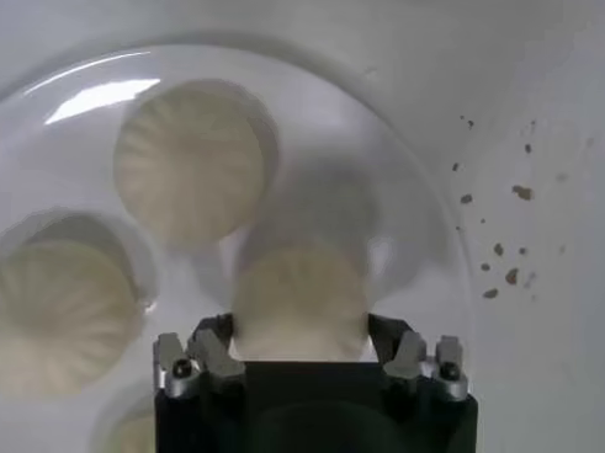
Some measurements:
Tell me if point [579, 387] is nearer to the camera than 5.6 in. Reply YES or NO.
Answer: NO
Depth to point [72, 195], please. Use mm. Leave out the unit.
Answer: 217
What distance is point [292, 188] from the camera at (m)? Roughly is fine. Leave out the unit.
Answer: 0.24
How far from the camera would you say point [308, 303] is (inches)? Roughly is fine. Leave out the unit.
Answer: 9
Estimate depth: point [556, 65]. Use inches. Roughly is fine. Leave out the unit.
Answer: 11
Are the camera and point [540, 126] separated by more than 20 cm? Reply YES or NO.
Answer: YES
